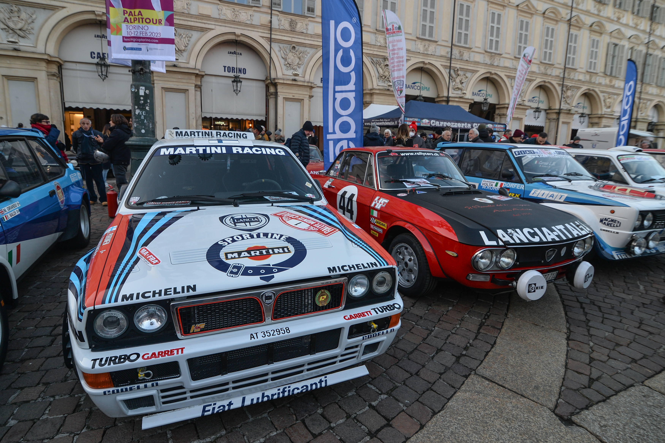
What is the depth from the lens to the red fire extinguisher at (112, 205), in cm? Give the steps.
Edge pixels: (111, 189), (113, 217)
Physical span parallel to the image plane ≈ 25.8 cm
Span in the image = √((113 - 111)² + (217 - 189)²) = 28 px
Focal length ≈ 370 px
Distance = focal length · physical span / span in the image = 370 · 25.8 / 28 = 340.9 cm
